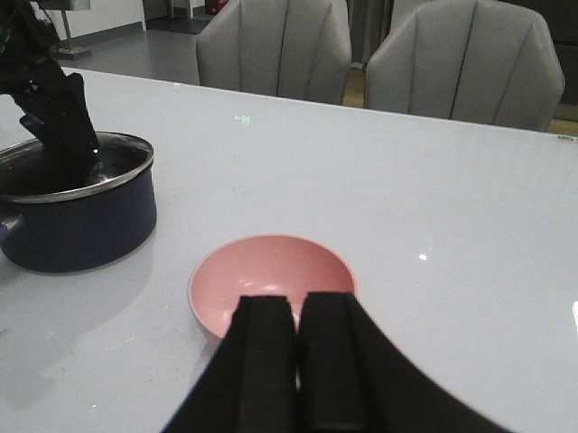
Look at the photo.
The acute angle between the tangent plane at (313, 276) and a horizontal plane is 67 degrees.
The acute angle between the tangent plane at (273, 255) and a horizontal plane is 69 degrees.
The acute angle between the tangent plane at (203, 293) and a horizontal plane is 63 degrees.
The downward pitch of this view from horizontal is 33 degrees.
